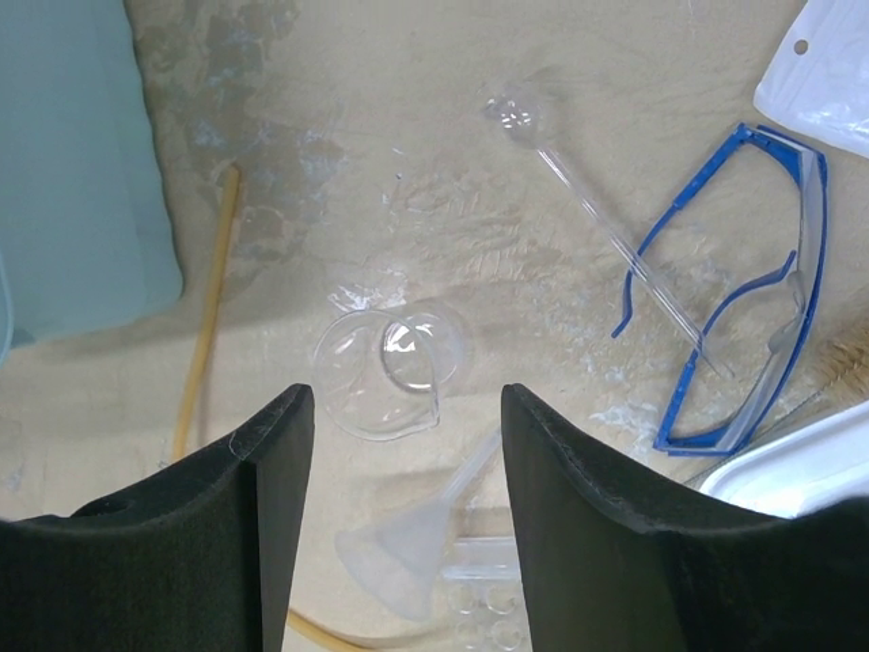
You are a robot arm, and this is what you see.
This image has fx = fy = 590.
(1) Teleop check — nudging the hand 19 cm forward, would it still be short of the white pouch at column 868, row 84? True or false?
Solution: false
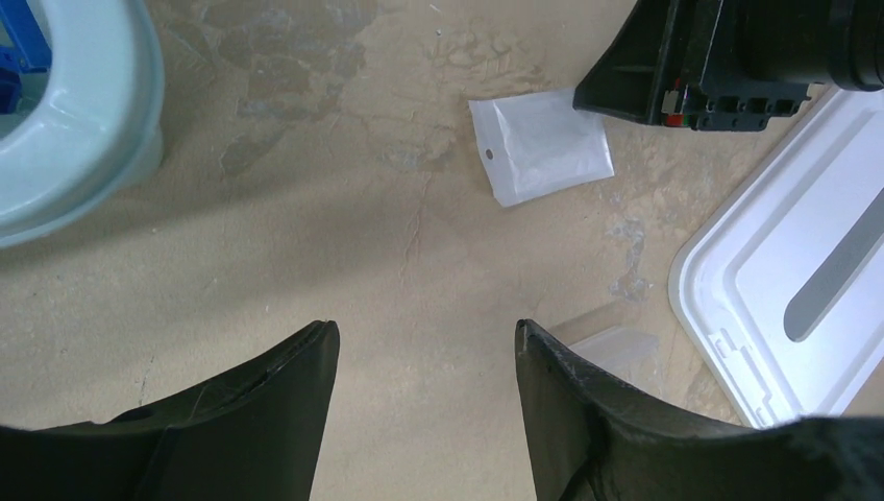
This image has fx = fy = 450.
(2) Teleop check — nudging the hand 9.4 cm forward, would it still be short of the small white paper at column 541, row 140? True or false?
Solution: true
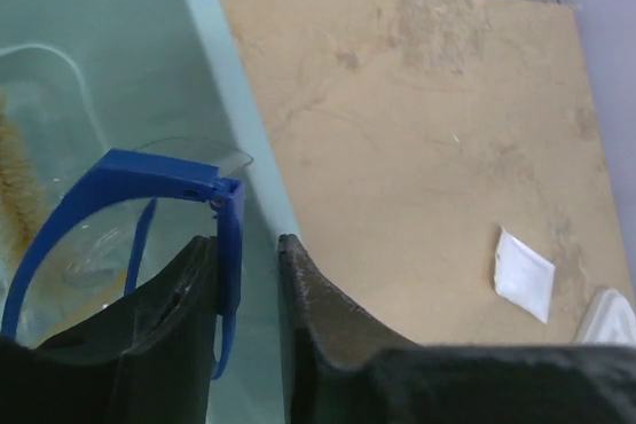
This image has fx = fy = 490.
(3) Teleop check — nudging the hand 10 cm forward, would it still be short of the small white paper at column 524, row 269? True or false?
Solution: true
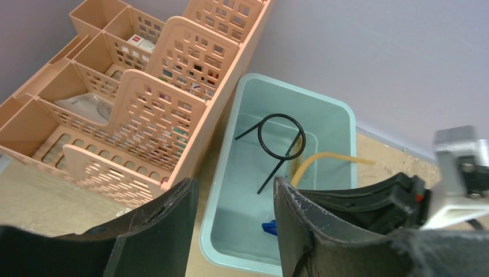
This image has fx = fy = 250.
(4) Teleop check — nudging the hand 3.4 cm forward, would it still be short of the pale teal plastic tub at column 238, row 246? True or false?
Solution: true
